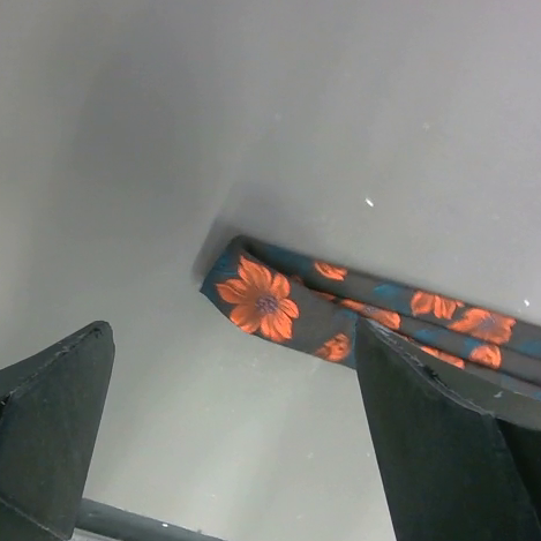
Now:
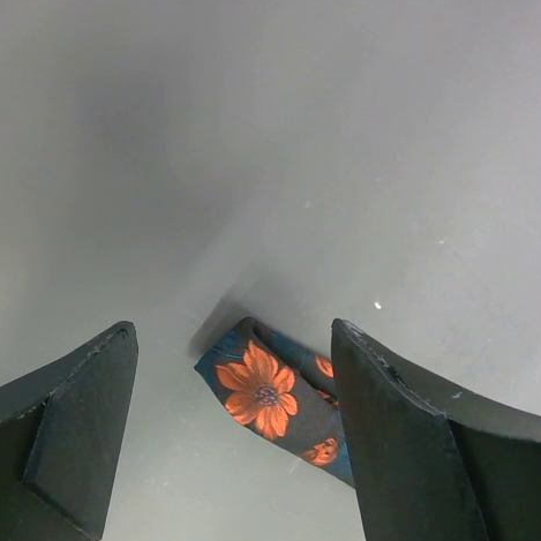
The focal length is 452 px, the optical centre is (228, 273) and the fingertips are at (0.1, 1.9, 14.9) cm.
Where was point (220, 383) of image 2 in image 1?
[223, 299]
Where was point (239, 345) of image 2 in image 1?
[232, 262]
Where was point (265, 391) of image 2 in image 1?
[265, 300]
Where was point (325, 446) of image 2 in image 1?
[337, 343]
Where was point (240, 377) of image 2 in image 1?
[239, 291]
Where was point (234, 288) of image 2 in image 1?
[224, 211]
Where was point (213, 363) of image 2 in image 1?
[214, 283]
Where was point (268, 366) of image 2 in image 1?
[262, 276]
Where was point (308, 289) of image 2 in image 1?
[295, 199]
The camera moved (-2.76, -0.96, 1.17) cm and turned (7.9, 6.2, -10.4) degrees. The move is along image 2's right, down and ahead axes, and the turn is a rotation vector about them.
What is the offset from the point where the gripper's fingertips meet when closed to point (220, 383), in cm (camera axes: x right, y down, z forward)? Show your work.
Same point in image 1: (223, 299)
Lens distortion: small
Corrected for the turn = (223, 299) rotated by (-7.9, -6.2, 10.4) degrees = (163, 357)
Parallax in x = 163 - 220 = -57 px
Pixels from centre = 163 - 228 = -65 px
Depth = (focal length * move right - pixels from centre * move ahead) / parallax = (452 * (-2.76) - (-65) * 1.17) / (-57) = (-1247.52 - (-76.05)) / (-57) = -1171.47 / (-57) = 20.6 cm
Right of the camera = (x - centre x) * depth / focal length = (220 - 228) * 20.6 / 452 = -0.4 cm
Down from the camera = (y - centre y) * depth / focal length = (383 - 273) * 20.6 / 452 = 5.0 cm
From the fingertips = (right, down, depth) - fingertips = (-0.4, 5.0, 20.6) - (0.1, 1.9, 14.9) = (-0.5, 3.1, 5.7) cm
Between the fingers? no
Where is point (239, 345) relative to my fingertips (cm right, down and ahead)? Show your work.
Same point in image 1: (232, 262)
Lens distortion: small
Corrected for the turn = (232, 262) rotated by (-7.9, -6.2, 10.4) degrees = (179, 321)
Parallax in x = 179 - 239 = -60 px
Pixels from centre = 179 - 228 = -49 px
Depth = (focal length * move right - pixels from centre * move ahead) / parallax = (452 * (-2.76) - (-49) * 1.17) / (-60) = (-1247.52 - (-57.33)) / (-60) = -1190.19 / (-60) = 19.8 cm
Right of the camera = (x - centre x) * depth / focal length = (239 - 228) * 19.8 / 452 = 0.5 cm
Down from the camera = (y - centre y) * depth / focal length = (345 - 273) * 19.8 / 452 = 3.2 cm
From the fingertips = (right, down, depth) - fingertips = (0.5, 3.2, 19.8) - (0.1, 1.9, 14.9) = (0.4, 1.3, 4.9) cm
Between the fingers? no
